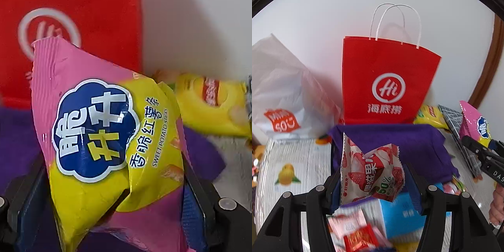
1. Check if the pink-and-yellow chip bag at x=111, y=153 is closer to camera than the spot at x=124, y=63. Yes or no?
Yes
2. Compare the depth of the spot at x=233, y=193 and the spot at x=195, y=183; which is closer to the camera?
The spot at x=195, y=183
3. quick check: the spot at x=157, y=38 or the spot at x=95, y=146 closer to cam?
The spot at x=95, y=146
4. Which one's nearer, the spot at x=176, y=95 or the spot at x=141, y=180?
The spot at x=141, y=180
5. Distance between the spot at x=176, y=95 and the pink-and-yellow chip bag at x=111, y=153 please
11.5 inches
